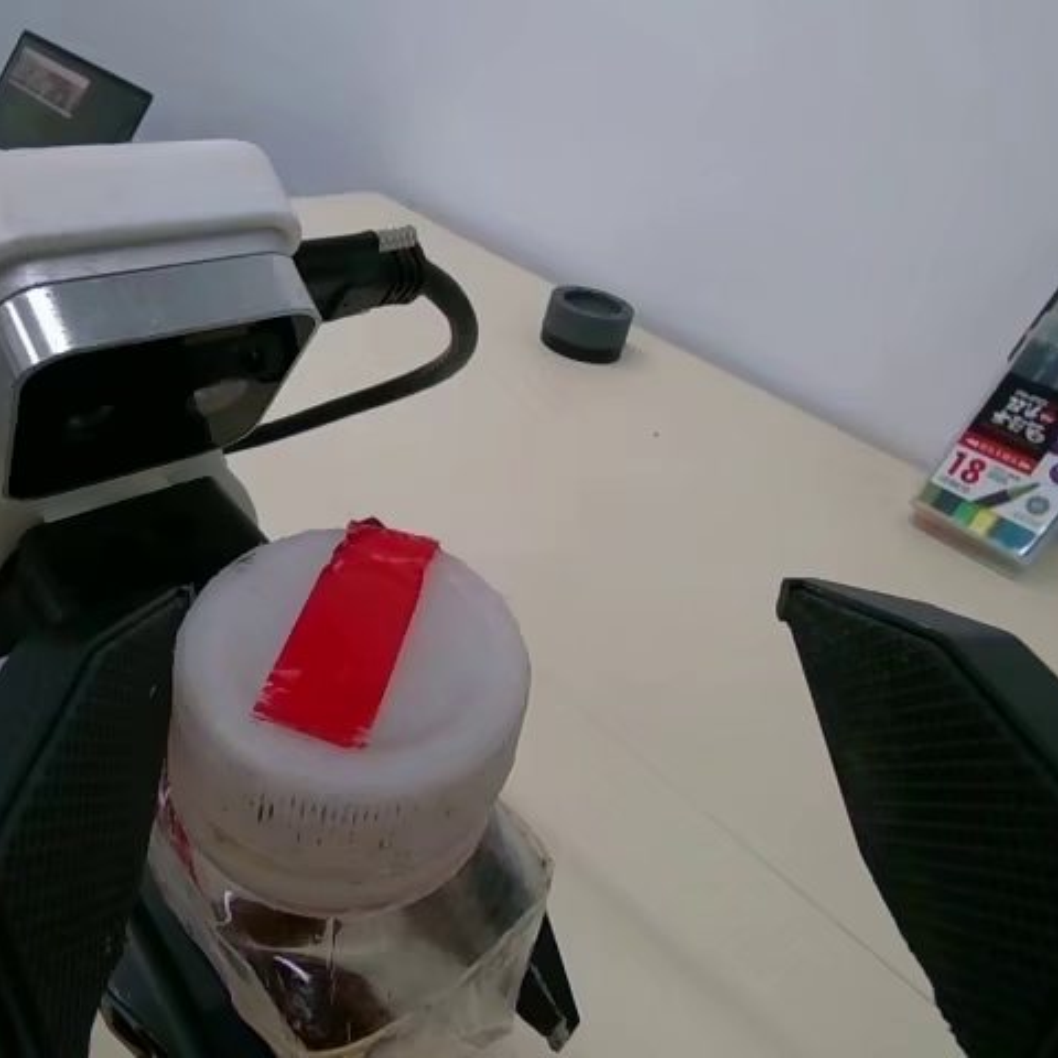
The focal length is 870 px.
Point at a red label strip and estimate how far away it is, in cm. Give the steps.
Position in the image: (329, 682)
Edges: (303, 612), (400, 649)
Apparent size = √((400 − 303)² + (649 − 612)²) = 104 px
Physical size ≈ 1.2 cm
Depth = focal length × physical size / apparent size = 870 × 1.2 / 104 = 10.0 cm
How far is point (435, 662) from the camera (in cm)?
10.0
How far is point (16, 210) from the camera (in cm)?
10.2
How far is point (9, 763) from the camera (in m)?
0.06
